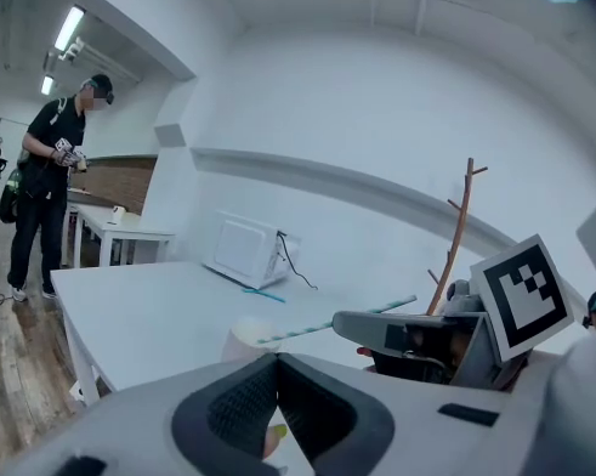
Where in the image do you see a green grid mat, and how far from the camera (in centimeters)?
The camera can't see the green grid mat from here.
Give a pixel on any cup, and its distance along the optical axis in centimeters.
x=245, y=341, 21cm
